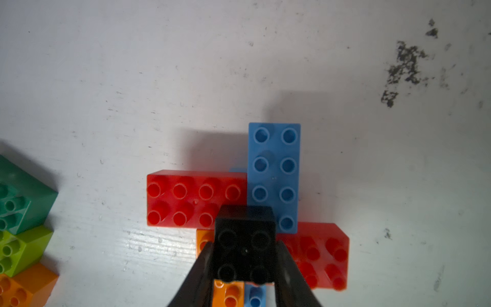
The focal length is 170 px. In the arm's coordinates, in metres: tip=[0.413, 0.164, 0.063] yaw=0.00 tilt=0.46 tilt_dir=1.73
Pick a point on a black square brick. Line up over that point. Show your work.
Black square brick: at (245, 239)
Spot straight below the gripper: (244, 250)
Offset right in the image ≈ 0.001 m
Offset up in the image ≈ 0.012 m
Image right, in the arm's axes = (cos(yaw), sin(yaw)) = (cos(0.00), sin(0.00)) = (1.000, 0.000)
Image up, in the arm's axes = (-sin(yaw), cos(yaw)) = (0.000, 1.000)
Move = offset right * image right + offset up * image up = 0.001 * (1.000, 0.000) + 0.012 * (0.000, 1.000) = (0.001, 0.012) m
Target = tip + move = (0.413, 0.164) + (0.001, 0.012) = (0.414, 0.176) m
Length of the move = sqrt(0.001^2 + 0.012^2) = 0.012 m
Lined up before the move (within 0.02 m)? 0.012 < 0.02, so yes
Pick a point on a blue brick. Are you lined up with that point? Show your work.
Blue brick: at (275, 173)
Spot straight below the gripper: (244, 250)
Offset right in the image ≈ 0.017 m
Offset up in the image ≈ 0.039 m
Image right, in the arm's axes = (cos(yaw), sin(yaw)) = (cos(0.00), sin(0.00)) = (1.000, 0.000)
Image up, in the arm's axes = (-sin(yaw), cos(yaw)) = (0.000, 1.000)
Move = offset right * image right + offset up * image up = 0.017 * (1.000, 0.000) + 0.039 * (0.000, 1.000) = (0.017, 0.039) m
Target = tip + move = (0.413, 0.164) + (0.017, 0.039) = (0.430, 0.203) m
Length of the move = sqrt(0.017^2 + 0.039^2) = 0.043 m
Lined up (within 0.02 m)? 0.043 >= 0.02, so no
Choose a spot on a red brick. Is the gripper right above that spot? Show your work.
Red brick: at (196, 198)
Spot straight below the gripper: (244, 250)
Offset right in the image ≈ -0.032 m
Offset up in the image ≈ 0.024 m
Image right, in the arm's axes = (cos(yaw), sin(yaw)) = (cos(0.00), sin(0.00)) = (1.000, 0.000)
Image up, in the arm's axes = (-sin(yaw), cos(yaw)) = (0.000, 1.000)
Move = offset right * image right + offset up * image up = -0.032 * (1.000, 0.000) + 0.024 * (0.000, 1.000) = (-0.032, 0.024) m
Target = tip + move = (0.413, 0.164) + (-0.032, 0.024) = (0.381, 0.188) m
Length of the move = sqrt((-0.032)^2 + 0.024^2) = 0.040 m
Lined up (within 0.02 m)? 0.040 >= 0.02, so no
